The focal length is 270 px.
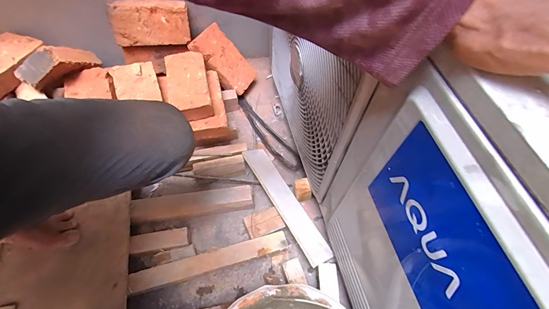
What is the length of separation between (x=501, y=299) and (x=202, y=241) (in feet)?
1.893

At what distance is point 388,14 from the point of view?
0.195 metres

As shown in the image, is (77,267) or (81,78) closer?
(77,267)

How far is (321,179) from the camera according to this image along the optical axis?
580 mm

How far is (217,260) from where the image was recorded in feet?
1.884

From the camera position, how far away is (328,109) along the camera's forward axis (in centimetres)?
44.6

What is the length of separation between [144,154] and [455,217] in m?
0.364

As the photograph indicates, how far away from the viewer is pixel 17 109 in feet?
1.141

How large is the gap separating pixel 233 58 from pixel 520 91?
72.2 cm

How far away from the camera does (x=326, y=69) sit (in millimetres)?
418

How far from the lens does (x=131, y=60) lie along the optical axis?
76.7cm

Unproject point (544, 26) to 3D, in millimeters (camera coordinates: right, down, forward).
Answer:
(147, -69, 150)

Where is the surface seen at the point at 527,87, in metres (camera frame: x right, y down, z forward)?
(0.159, -0.042, 0.173)

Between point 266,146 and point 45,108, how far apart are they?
0.505 m

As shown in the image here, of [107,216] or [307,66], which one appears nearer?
[307,66]

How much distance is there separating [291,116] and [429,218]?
0.503 metres

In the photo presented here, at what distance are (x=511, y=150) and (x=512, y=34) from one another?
0.226 ft

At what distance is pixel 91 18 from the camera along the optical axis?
717 millimetres

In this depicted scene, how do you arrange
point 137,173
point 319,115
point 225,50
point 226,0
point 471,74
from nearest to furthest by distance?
1. point 471,74
2. point 226,0
3. point 137,173
4. point 319,115
5. point 225,50

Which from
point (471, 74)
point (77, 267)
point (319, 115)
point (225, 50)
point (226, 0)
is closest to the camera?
point (471, 74)

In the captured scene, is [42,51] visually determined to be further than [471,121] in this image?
Yes

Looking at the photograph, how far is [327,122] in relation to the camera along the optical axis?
467mm

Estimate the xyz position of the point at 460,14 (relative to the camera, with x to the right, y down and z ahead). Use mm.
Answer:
(116, -87, 171)
